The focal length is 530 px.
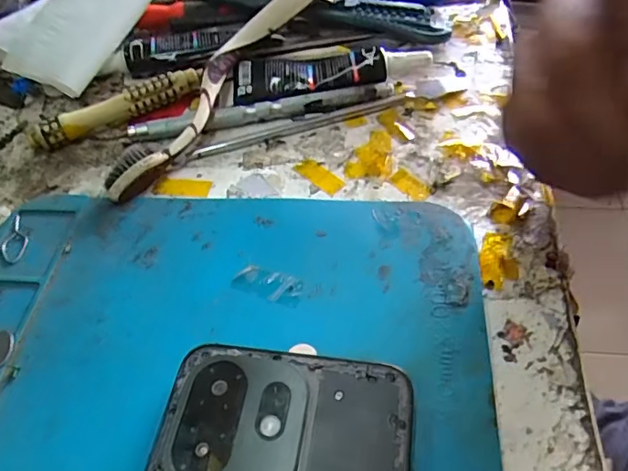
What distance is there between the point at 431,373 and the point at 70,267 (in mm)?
145

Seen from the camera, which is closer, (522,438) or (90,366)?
(522,438)

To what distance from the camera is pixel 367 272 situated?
19.9 cm

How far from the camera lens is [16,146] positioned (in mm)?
266

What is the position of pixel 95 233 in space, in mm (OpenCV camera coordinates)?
(-92, -1, 223)

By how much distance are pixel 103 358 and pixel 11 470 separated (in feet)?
0.138

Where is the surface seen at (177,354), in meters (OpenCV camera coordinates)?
(-0.048, 0.042, 0.186)

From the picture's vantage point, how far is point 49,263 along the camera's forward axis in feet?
0.701

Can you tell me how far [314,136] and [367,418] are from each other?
0.465ft

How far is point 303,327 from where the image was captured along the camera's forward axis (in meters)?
0.187

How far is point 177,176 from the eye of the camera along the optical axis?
24.4 cm

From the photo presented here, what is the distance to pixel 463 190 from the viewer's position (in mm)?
223

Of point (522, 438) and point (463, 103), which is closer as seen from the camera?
point (522, 438)

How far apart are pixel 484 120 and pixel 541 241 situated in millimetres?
74

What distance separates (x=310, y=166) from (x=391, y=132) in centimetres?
4.4

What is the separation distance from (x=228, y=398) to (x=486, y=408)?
0.080 m

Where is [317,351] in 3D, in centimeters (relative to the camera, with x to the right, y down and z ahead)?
(0.1, 4.0, 18.1)

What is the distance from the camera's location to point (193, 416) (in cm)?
16.0

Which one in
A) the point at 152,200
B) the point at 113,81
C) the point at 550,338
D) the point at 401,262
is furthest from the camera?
the point at 113,81

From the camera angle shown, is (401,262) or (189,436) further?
(401,262)

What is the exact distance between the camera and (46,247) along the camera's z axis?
22.0cm

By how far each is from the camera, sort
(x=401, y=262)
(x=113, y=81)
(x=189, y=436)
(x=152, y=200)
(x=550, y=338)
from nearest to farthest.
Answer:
(x=189, y=436) < (x=550, y=338) < (x=401, y=262) < (x=152, y=200) < (x=113, y=81)

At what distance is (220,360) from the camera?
6.74 inches
